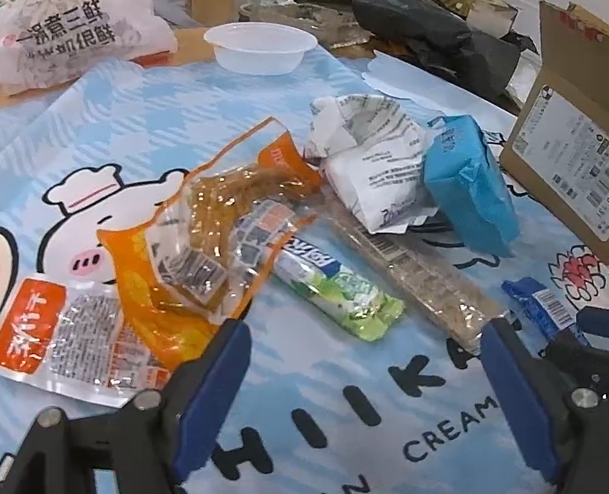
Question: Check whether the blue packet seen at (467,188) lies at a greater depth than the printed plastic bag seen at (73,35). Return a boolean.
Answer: false

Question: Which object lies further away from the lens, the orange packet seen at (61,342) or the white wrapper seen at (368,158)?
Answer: the white wrapper

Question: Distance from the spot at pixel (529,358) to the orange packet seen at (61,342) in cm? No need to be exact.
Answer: approx. 20cm

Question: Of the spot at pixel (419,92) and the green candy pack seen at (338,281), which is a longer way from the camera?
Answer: the spot at pixel (419,92)

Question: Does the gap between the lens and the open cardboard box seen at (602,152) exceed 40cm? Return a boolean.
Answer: false

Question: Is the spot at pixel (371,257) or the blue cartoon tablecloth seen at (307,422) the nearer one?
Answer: the blue cartoon tablecloth seen at (307,422)

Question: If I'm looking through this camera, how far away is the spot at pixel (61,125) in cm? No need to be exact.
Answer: approx. 28cm

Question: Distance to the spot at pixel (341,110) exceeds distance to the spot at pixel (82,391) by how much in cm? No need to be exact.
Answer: approx. 9cm

